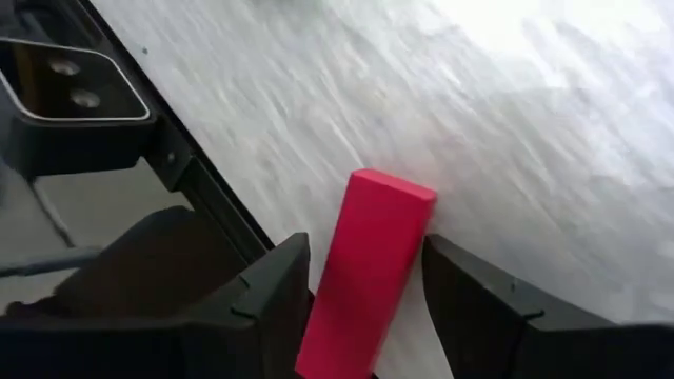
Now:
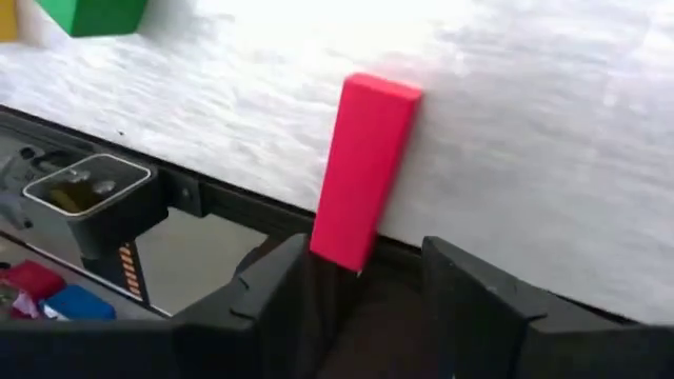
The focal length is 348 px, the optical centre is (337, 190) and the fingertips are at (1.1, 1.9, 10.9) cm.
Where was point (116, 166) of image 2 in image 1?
[115, 82]
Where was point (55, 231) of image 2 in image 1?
out of view
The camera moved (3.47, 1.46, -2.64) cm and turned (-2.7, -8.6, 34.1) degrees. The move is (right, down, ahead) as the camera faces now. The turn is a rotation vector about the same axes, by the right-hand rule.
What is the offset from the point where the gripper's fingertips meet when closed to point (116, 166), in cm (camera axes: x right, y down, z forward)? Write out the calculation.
In image 1: (115, 82)
Lens distortion: small
Corrected for the turn = (115, 82) rotated by (2.7, 8.6, -34.1) degrees = (155, 193)
Shift in x = 155 - 116 = 39 px
Pixels from centre = 155 - 337 = -182 px
Depth = (focal length × move right - pixels from centre × move ahead) / shift = (348 × 3.47 - (-182) × (-2.64)) / 39 = (1207.56 - 480.48) / 39 = 727.08 / 39 = 18.6 cm
Right of the camera = (x - centre x) × depth / focal length = (116 - 337) × 18.6 / 348 = -11.8 cm
Down from the camera = (y - centre y) × depth / focal length = (166 - 190) × 18.6 / 348 = -1.3 cm
Offset = (right, down, depth) - fingertips = (-11.8, -1.3, 18.6) - (1.1, 1.9, 10.9) = (-12.9, -3.2, 7.7) cm
Between the fingers? no
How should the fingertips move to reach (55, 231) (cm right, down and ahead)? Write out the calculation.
In image 1: out of view, so can't triangulate
Depth ≈ 16.5 cm
Right of the camera = (x - centre x) × depth / focal length = (55 - 337) × 16.5 / 348 = -13.4 cm
Down from the camera = (y - centre y) × depth / focal length = (231 - 190) × 16.5 / 348 = 1.9 cm
Offset = (right, down, depth) - fingertips = (-13.4, 1.9, 16.5) - (1.1, 1.9, 10.9) = (-14.5, 0.0, 5.6) cm
Between the fingers? no
